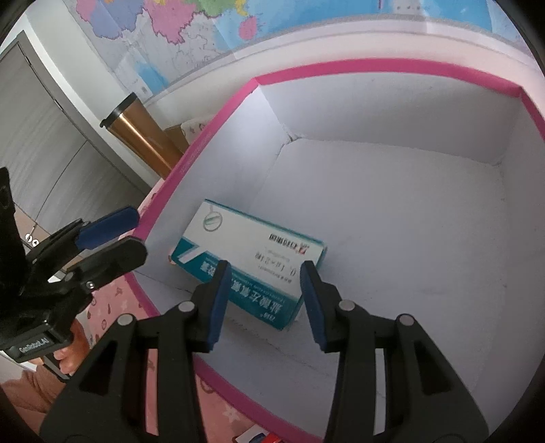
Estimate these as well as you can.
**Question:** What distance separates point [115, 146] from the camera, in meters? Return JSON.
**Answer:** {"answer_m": 1.027}

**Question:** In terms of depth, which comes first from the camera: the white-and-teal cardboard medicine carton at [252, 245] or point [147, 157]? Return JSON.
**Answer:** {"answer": "white-and-teal cardboard medicine carton at [252, 245]"}

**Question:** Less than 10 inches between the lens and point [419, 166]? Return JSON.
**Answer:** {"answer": true}

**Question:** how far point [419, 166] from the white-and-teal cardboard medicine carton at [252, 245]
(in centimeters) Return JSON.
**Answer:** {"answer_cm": 18.4}

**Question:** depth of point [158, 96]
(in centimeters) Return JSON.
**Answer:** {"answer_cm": 41.2}

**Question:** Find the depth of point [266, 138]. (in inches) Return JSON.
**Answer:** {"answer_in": 9.8}

